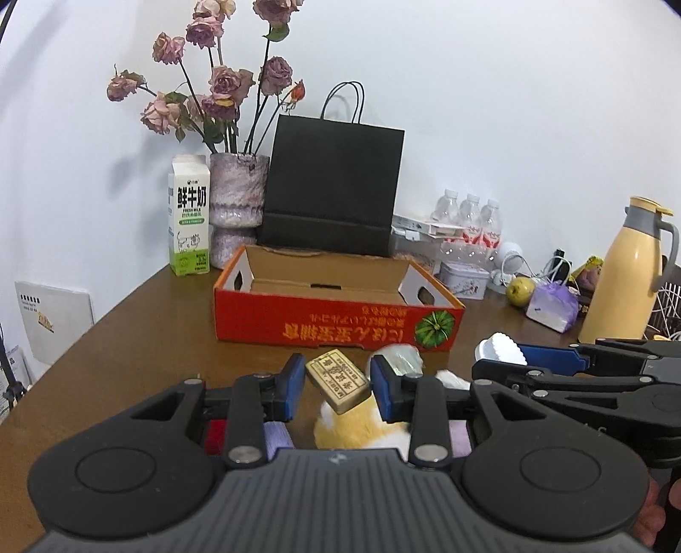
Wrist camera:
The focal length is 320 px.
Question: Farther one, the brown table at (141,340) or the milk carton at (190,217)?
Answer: The milk carton.

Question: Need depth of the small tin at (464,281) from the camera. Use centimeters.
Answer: About 65.0 centimeters.

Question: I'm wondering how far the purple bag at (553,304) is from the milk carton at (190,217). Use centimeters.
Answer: About 73.9 centimeters.

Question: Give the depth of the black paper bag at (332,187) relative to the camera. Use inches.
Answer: About 23.4 inches.

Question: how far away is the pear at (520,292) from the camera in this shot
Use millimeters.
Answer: About 627 millimeters.

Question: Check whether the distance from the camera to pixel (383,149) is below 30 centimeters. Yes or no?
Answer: No.

